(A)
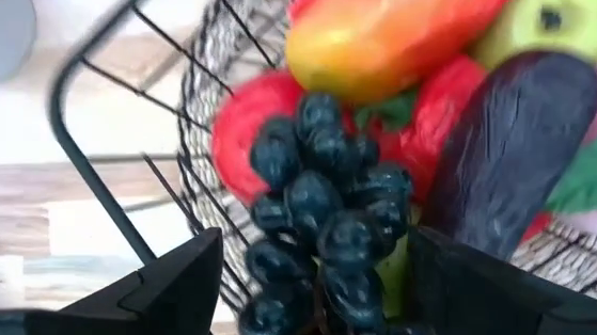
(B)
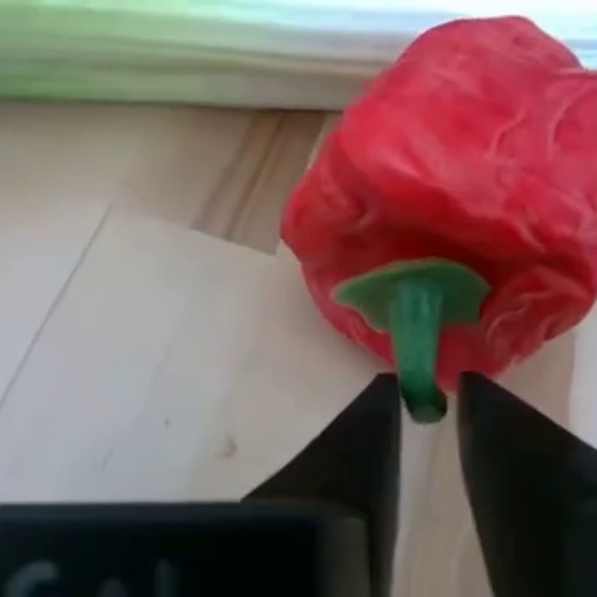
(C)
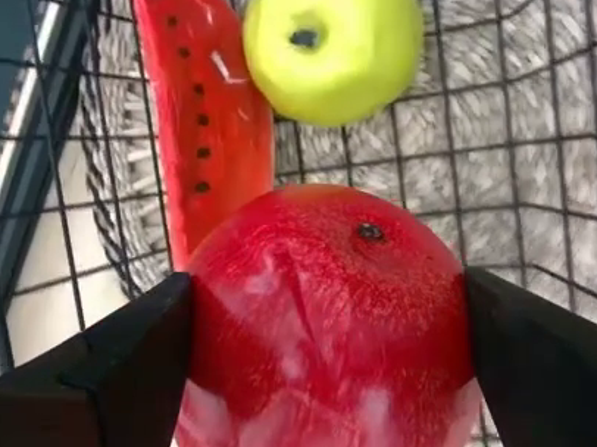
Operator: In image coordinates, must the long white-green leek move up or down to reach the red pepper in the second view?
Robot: down
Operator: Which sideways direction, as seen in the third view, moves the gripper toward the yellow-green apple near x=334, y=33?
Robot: right
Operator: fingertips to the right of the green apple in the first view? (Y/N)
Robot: N.
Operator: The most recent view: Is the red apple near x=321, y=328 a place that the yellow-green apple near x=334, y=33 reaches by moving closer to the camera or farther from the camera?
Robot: closer
